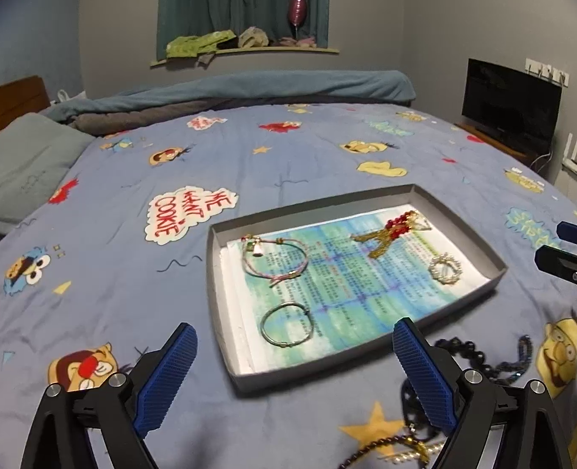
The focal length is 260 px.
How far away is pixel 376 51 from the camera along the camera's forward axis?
195.5 cm

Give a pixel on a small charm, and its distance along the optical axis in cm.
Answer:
(257, 249), 30.6 cm

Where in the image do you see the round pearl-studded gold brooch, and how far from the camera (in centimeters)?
(445, 269), 26.1 centimeters

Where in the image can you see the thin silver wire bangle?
[286,329]

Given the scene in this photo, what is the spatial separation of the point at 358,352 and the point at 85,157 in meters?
0.936

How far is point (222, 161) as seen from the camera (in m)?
0.541

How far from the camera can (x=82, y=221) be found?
0.367 meters

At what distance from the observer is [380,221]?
0.340m

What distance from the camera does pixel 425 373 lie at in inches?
2.86

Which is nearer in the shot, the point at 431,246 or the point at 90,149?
the point at 431,246

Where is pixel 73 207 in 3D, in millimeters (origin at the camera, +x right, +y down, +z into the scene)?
(-448, -67, 405)

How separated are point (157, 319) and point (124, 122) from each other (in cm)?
103.0

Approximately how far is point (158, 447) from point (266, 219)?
0.872 feet

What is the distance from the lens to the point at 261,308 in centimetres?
23.9

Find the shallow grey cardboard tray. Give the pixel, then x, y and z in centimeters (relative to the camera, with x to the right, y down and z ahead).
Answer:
(216, 295), at (-6.8, 5.6, 23.1)

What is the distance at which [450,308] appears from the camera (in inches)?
7.58

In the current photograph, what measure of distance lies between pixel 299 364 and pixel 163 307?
15.8 cm

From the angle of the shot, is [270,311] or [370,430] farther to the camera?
[270,311]

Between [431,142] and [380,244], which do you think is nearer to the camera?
[380,244]

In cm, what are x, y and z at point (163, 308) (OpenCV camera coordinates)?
(-12.9, 7.3, 23.9)

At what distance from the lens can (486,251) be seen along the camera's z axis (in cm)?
24.2
